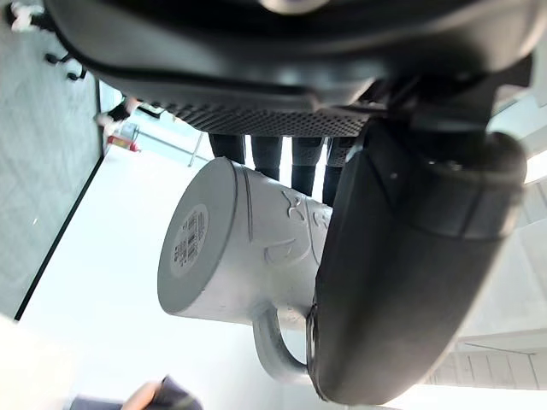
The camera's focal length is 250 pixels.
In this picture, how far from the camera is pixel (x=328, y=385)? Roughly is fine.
7 centimeters
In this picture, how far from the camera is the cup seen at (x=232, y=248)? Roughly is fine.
8 centimeters
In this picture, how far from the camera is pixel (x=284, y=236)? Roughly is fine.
9 centimeters
